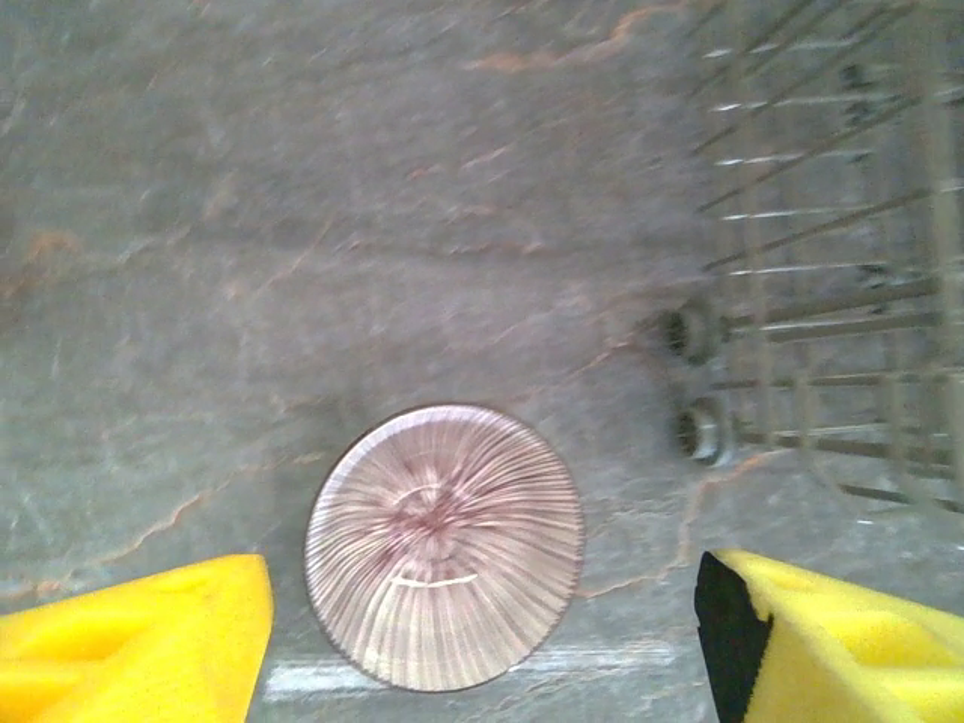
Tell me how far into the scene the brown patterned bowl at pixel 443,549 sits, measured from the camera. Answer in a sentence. Relative to the camera, the brown patterned bowl at pixel 443,549 sits at a depth of 0.279 m.
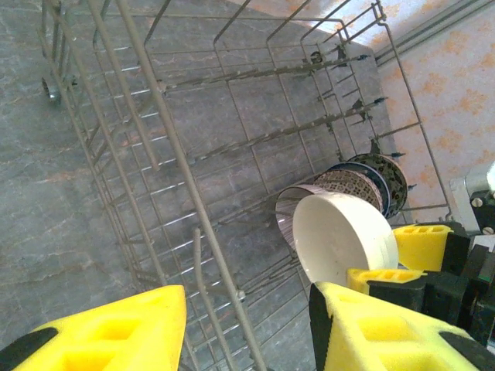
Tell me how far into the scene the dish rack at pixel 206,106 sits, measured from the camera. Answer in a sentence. Relative to the camera, the dish rack at pixel 206,106 sits at a depth of 0.466 m.
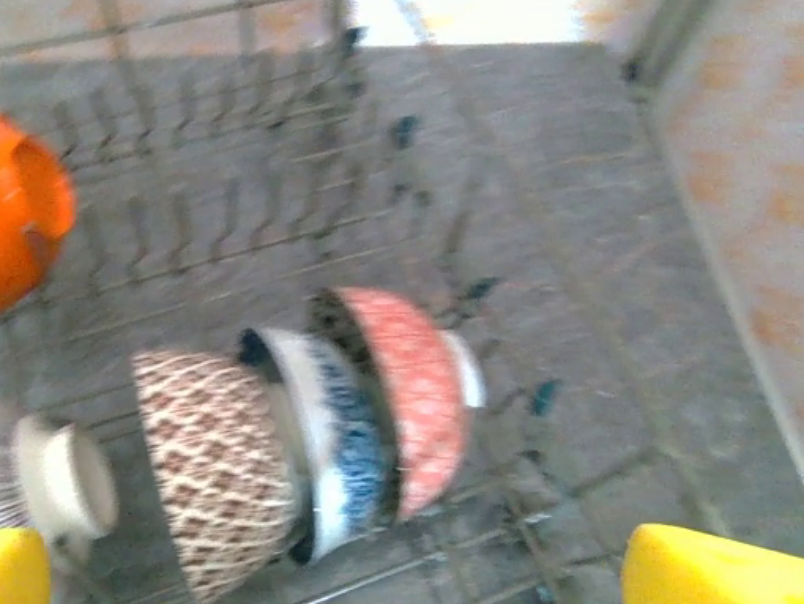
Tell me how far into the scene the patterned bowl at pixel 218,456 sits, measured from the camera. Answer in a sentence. Relative to the camera, the patterned bowl at pixel 218,456 sits at a depth of 0.233 m.
